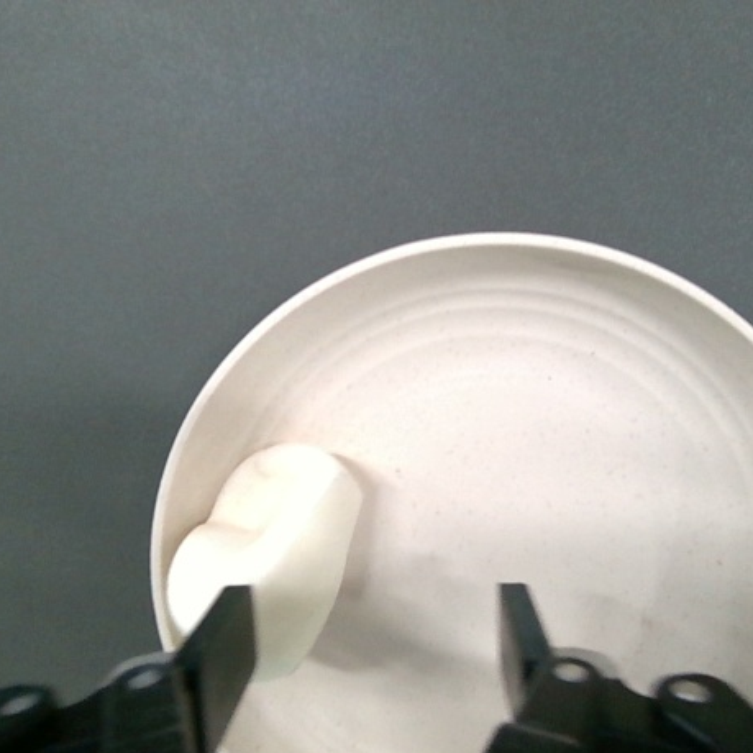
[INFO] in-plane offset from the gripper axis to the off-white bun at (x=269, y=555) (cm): 2.9 to the left and 2.1 up
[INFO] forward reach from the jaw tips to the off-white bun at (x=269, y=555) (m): 0.006
